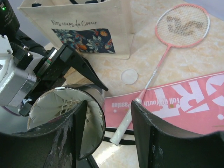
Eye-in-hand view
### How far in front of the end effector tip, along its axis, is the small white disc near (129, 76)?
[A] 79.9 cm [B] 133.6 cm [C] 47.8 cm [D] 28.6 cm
D

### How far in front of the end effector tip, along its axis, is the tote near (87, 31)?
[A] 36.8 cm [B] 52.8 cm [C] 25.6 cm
A

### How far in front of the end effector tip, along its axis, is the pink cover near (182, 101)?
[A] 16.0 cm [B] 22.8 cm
A

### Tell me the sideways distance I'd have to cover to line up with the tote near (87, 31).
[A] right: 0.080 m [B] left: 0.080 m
B

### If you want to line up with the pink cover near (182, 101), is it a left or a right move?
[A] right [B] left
A

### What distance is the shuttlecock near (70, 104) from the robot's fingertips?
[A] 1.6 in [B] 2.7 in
A

